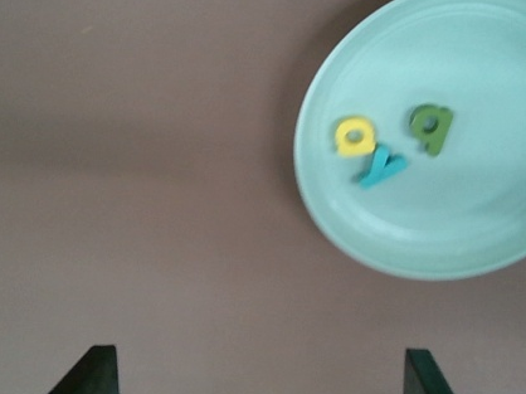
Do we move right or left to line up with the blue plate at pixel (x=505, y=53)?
Right

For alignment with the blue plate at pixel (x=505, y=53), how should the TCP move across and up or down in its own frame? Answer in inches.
5.3 inches to the right / 4.8 inches up

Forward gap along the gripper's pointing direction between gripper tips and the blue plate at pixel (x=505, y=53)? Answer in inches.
Approx. 5.4 inches

